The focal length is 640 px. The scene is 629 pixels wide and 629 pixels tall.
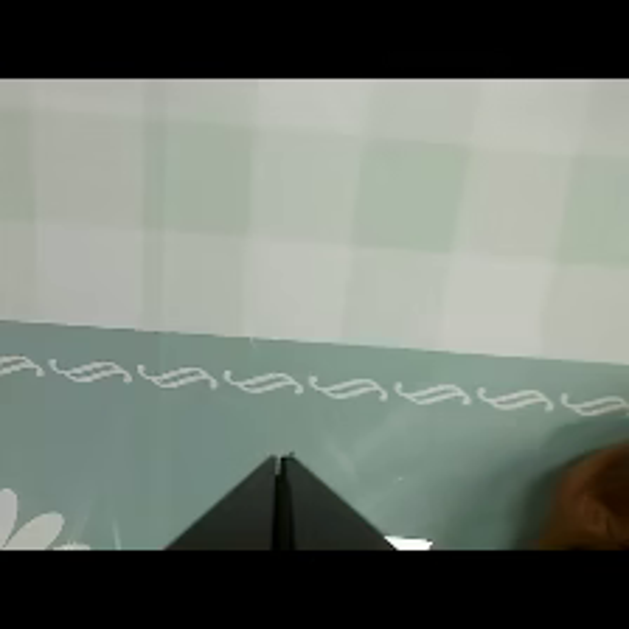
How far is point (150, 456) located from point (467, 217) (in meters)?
0.170

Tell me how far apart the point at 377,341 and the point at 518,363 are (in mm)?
63

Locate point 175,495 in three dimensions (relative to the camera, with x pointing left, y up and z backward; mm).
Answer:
(45, -67, -296)

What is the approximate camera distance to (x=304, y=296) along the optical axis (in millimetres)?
267

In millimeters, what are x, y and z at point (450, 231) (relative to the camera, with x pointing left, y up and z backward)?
(-72, 48, -261)

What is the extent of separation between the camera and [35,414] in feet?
0.922

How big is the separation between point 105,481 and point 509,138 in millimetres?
224

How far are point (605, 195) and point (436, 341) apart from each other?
87mm

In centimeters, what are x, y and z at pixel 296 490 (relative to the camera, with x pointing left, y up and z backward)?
(-0.6, -3.6, -16.6)

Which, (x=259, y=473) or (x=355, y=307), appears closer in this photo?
(x=259, y=473)

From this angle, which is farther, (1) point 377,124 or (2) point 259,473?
(1) point 377,124

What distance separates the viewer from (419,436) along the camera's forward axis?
288 millimetres

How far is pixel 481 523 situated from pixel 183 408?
15.1 cm

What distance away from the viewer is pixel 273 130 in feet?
0.806

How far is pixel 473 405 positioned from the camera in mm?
286

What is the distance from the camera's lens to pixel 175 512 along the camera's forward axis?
0.299 metres

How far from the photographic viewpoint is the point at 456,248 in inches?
10.35

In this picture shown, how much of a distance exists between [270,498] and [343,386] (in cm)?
12.3

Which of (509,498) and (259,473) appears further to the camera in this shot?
(509,498)

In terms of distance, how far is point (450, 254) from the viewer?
26.4 centimetres

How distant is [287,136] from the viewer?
0.246 m
